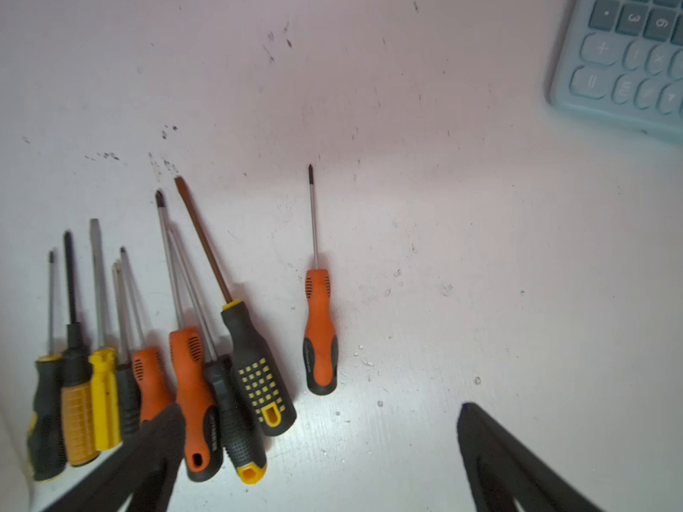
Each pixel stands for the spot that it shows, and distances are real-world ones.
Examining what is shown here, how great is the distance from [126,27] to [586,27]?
32.4 centimetres

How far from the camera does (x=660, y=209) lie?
23.0 centimetres

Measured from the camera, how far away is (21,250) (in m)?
0.20

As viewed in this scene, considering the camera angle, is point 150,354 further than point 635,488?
No

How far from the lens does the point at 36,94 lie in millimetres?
200

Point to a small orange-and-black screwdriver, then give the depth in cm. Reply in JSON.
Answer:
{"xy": [319, 338], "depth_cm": 19.9}

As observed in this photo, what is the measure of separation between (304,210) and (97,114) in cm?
16.6

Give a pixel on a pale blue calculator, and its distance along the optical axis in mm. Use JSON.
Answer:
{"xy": [659, 67], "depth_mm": 201}

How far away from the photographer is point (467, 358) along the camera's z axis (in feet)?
0.75

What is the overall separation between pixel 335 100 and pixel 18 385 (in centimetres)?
31.6

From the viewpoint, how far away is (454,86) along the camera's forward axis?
0.22m

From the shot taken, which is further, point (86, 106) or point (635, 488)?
point (635, 488)

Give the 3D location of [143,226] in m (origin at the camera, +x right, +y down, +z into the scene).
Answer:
(-0.149, -0.020, 0.208)

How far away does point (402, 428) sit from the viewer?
8.95 inches

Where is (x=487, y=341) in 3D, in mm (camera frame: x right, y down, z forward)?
(112, 61, 228)

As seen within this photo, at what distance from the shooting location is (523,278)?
0.23 meters

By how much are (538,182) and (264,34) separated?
0.749ft

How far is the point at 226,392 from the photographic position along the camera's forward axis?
19.7 centimetres
